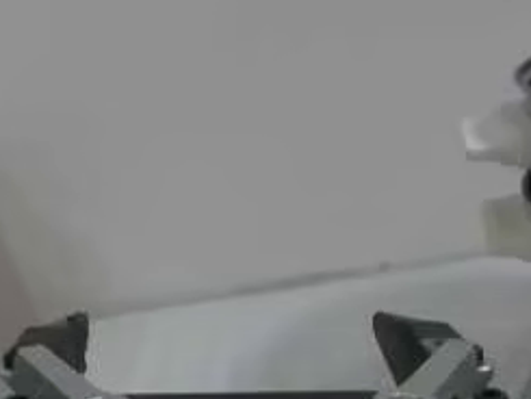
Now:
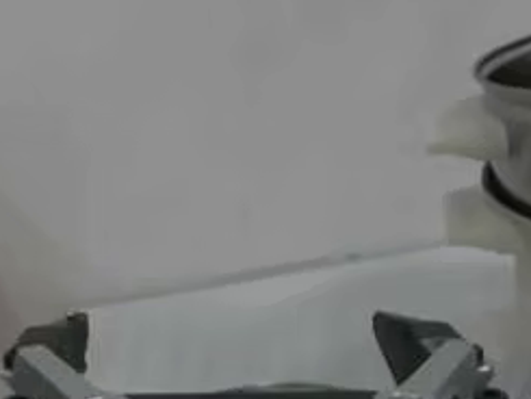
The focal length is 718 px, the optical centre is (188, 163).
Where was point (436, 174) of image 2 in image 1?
[471, 184]
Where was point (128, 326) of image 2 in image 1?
[149, 332]
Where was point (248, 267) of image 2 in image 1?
[276, 276]
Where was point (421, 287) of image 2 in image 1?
[455, 299]
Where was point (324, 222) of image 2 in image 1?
[354, 231]
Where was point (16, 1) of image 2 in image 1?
[46, 4]
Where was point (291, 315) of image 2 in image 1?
[320, 325]
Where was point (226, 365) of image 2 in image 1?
[253, 375]
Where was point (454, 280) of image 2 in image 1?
[488, 293]
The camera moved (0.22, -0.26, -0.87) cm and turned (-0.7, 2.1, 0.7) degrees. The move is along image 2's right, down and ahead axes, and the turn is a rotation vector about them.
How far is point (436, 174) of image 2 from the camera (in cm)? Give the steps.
Match in image 1: (471, 184)
Lens distortion: small
With the camera's turn undone = (471, 184) rotated by (0.7, -2.1, -0.7) degrees = (441, 172)
Parallax in x = 441 - 436 = 5 px, too small to triangulate
Estimated depth ≈ 73.2 cm
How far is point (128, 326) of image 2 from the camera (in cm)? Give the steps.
Match in image 1: (149, 332)
Lens distortion: small
With the camera's turn undone = (149, 332) rotated by (0.7, -2.1, -0.7) degrees = (125, 324)
Parallax in x = 125 - 128 = -3 px, too small to triangulate
Estimated depth ≈ 71.6 cm
